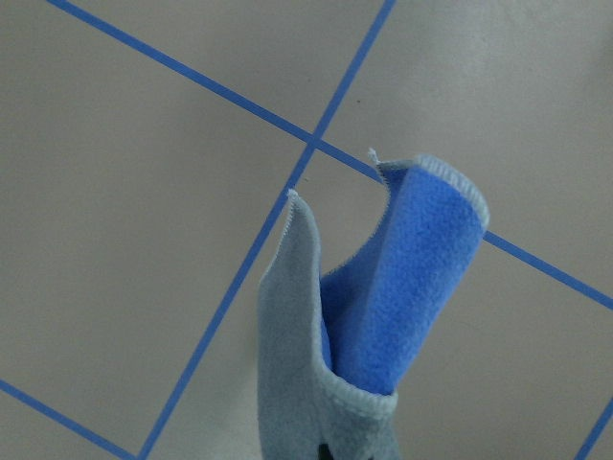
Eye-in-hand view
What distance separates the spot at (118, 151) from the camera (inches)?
Roughly 18.3 inches from the viewpoint.
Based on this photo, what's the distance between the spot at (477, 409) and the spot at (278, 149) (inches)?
roughly 13.5 inches
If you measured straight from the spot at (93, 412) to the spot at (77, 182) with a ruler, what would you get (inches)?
The distance is about 9.8 inches.
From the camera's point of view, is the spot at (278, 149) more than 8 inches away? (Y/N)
Y
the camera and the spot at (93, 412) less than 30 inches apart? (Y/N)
Y
